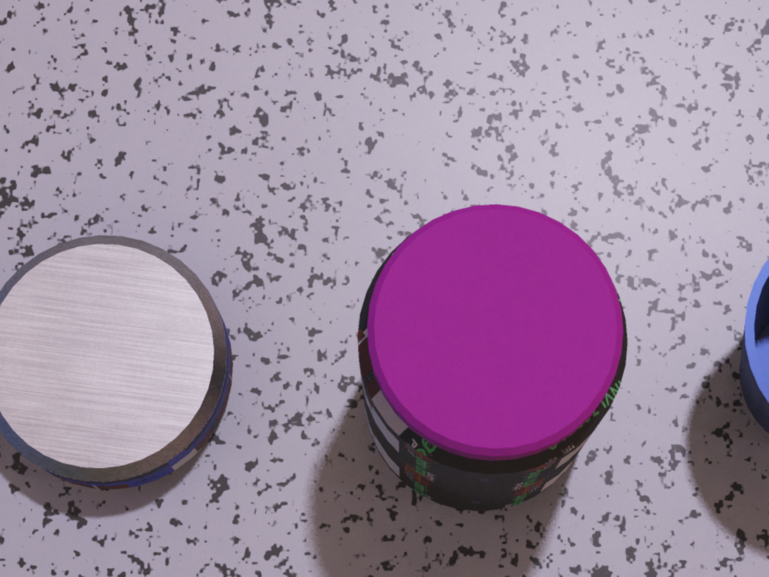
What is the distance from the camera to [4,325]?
0.71 meters

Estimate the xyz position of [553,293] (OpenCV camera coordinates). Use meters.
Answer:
(0.048, 0.001, 0.600)

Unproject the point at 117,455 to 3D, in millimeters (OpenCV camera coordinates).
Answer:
(-90, 56, 703)

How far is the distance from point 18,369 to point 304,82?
15.0 centimetres

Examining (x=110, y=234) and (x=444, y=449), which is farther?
(x=110, y=234)

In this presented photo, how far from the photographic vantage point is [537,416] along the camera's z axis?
1.947ft

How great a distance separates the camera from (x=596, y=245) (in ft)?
2.46

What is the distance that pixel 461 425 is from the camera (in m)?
0.59

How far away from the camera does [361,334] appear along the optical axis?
24.31 inches

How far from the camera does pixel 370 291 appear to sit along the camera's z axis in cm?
62.0

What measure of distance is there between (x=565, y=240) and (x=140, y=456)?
18.1cm

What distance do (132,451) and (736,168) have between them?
0.24m

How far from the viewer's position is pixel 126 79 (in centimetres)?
76.5

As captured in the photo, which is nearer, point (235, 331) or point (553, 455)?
point (553, 455)

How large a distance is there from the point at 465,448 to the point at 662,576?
163 millimetres

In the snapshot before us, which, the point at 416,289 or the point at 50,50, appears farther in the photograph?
the point at 50,50

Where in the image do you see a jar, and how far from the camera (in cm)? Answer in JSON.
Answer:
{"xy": [489, 355], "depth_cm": 59.7}

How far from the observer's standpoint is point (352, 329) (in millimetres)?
746
